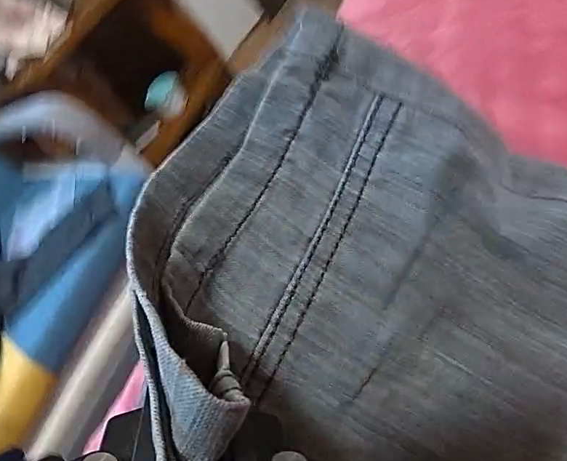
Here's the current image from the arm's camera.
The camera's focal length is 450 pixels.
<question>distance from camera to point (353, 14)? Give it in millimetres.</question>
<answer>492 millimetres</answer>
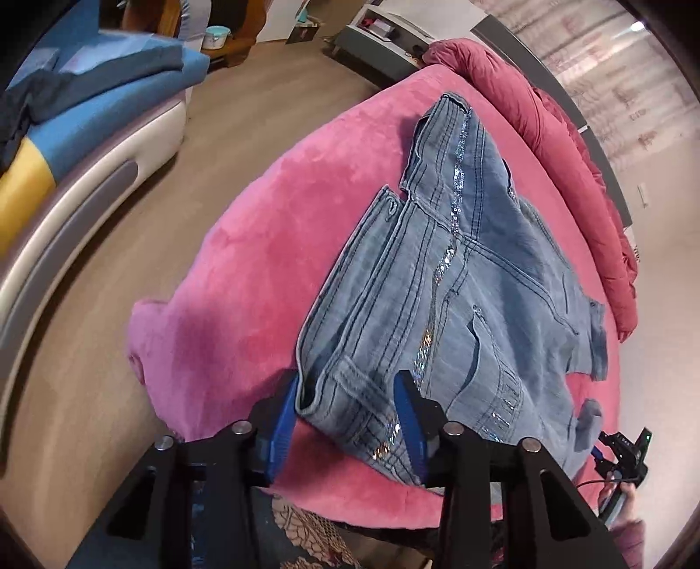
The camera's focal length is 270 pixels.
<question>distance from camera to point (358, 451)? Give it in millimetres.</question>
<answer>127 millimetres</answer>
